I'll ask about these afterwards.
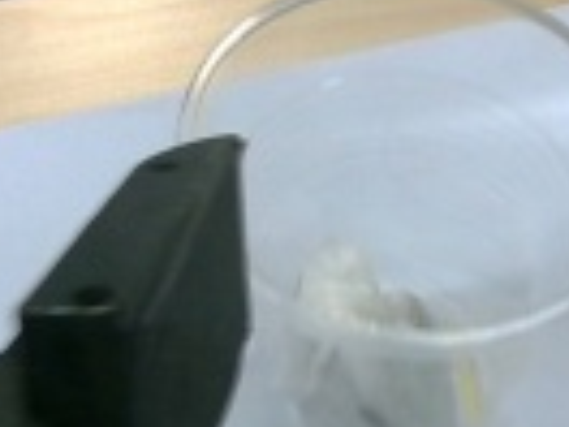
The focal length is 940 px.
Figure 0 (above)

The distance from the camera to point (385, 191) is eighteen centimetres.
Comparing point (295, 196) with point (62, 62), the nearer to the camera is point (295, 196).
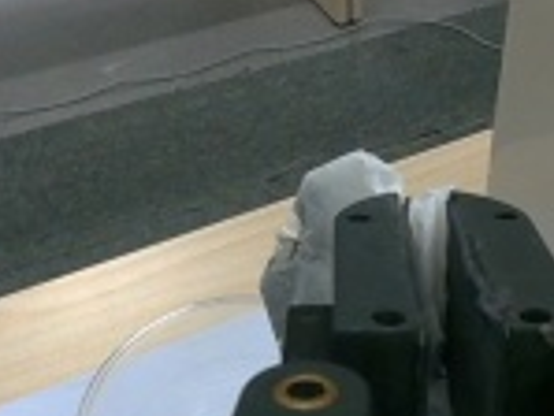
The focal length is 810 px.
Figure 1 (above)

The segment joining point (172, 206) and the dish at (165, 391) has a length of one hundred eighteen centimetres.
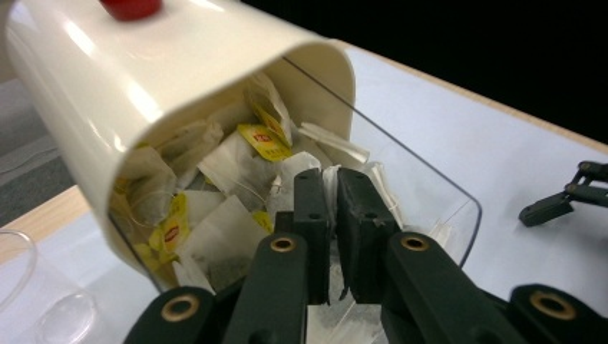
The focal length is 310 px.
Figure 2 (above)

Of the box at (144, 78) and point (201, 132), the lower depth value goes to the box at (144, 78).
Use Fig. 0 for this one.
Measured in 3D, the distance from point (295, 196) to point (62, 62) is sixteen centimetres.
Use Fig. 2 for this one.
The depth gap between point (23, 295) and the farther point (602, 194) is six centimetres.
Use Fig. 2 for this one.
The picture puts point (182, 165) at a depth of eighteen centimetres.
